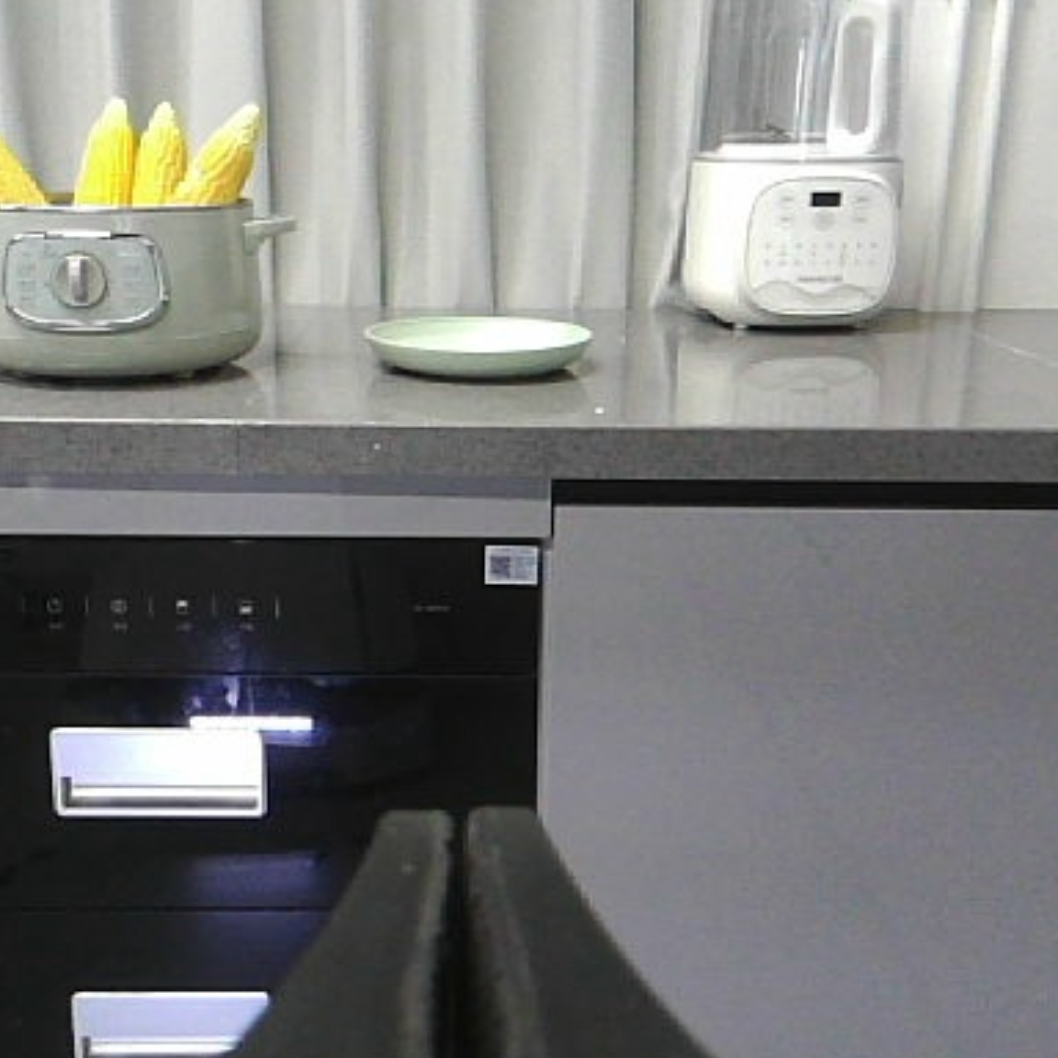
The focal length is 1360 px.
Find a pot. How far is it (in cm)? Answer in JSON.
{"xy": [73, 293], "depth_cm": 101.8}
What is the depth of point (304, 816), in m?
1.107
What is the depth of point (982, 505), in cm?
99.4
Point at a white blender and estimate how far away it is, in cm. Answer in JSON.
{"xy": [797, 172], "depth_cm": 132.7}
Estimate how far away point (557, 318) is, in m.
1.500
